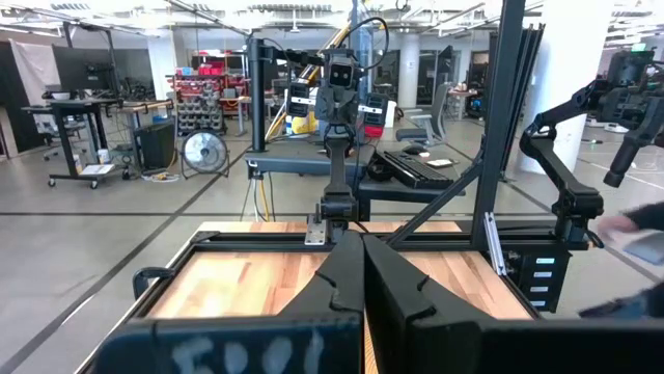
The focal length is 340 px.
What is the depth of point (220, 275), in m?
0.713
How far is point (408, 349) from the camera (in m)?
0.062
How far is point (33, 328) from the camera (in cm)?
157.3
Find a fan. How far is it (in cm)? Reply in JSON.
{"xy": [203, 144], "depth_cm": 258.1}
